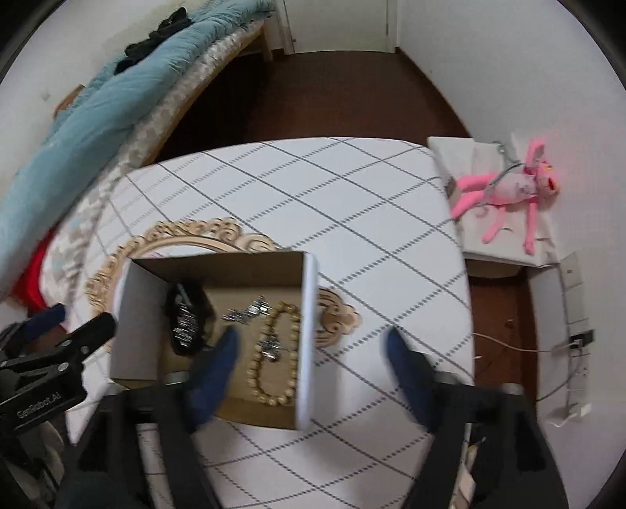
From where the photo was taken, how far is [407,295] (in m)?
0.214

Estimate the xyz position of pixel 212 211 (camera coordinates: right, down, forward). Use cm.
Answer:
(-12.3, -6.8, 27.7)

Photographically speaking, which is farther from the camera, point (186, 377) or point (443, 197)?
point (443, 197)

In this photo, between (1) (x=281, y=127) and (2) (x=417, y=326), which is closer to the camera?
(2) (x=417, y=326)

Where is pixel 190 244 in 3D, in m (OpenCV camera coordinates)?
(-0.145, -0.026, 0.263)

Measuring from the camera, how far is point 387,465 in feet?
0.508

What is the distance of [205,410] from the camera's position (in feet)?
0.234

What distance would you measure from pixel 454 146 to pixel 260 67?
5.429 feet

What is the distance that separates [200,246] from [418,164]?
291mm

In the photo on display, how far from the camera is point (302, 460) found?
0.166 metres

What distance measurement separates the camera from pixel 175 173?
1.046ft

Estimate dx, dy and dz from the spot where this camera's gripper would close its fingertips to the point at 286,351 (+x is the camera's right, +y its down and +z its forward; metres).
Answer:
(-0.023, 0.039, 0.075)

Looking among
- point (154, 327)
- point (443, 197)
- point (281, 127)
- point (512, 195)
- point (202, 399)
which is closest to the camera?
point (202, 399)

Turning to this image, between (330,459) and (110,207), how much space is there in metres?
0.502

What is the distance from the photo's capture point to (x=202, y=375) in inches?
3.07

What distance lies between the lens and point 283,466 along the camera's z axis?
0.164 metres

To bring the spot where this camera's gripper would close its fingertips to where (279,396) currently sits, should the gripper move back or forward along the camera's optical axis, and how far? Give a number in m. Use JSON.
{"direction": "forward", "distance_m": 0.058}

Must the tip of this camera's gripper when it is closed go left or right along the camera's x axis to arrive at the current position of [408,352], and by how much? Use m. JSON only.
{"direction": "right", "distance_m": 0.038}

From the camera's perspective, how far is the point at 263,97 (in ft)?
3.755

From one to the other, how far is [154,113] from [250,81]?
47.20 inches

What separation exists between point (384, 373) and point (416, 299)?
0.246ft

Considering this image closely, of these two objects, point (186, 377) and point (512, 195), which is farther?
point (512, 195)

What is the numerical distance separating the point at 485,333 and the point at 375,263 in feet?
1.979

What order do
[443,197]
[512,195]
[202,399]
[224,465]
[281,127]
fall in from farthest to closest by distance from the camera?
[281,127] > [512,195] > [443,197] > [224,465] > [202,399]

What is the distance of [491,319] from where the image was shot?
575mm

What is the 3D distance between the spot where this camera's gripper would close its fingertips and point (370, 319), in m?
0.097

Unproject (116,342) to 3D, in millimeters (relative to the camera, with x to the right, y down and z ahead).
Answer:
(-174, 68, 155)
